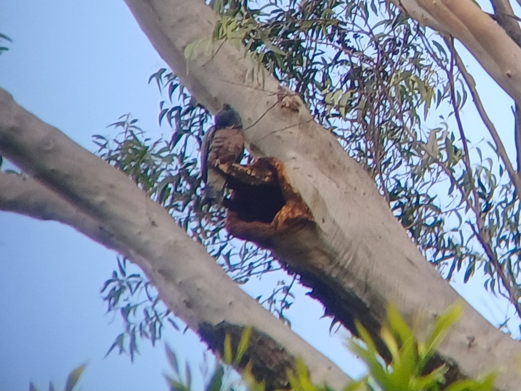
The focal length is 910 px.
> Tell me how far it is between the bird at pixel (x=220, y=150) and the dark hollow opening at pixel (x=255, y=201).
Roughly 19.7 centimeters.
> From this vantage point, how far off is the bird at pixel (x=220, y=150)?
Somewhere near 292.6 centimeters.
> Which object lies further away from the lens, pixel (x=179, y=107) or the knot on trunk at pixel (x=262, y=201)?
Looks like pixel (x=179, y=107).
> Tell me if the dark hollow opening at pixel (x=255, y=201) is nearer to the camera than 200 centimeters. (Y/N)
N
